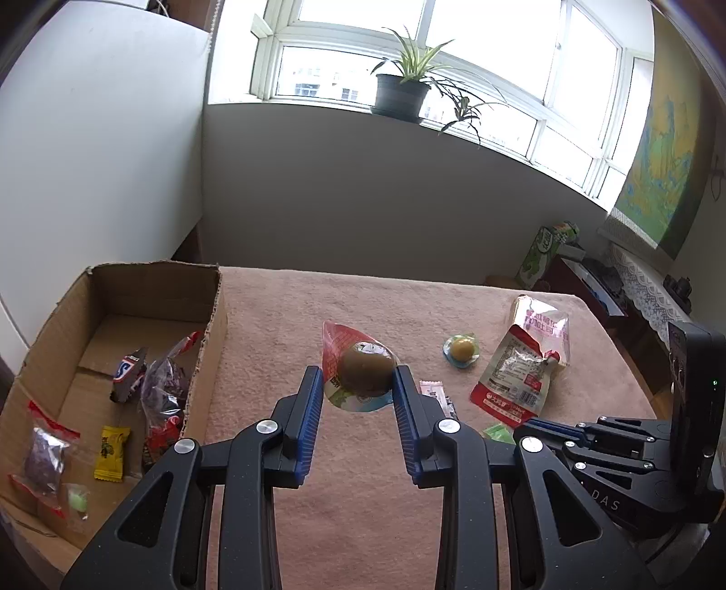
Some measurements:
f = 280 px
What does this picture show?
A black robotic gripper holds a wrapped brown item above a pinkish cloth-covered surface with packaged snacks on it, beside an open cardboard box holding more packages, in a room with a large window.
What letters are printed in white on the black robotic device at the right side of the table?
The letters "DAS" are printed on it.
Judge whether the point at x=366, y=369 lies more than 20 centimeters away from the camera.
No.
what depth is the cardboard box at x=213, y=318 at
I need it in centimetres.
Around 17.7 centimeters.
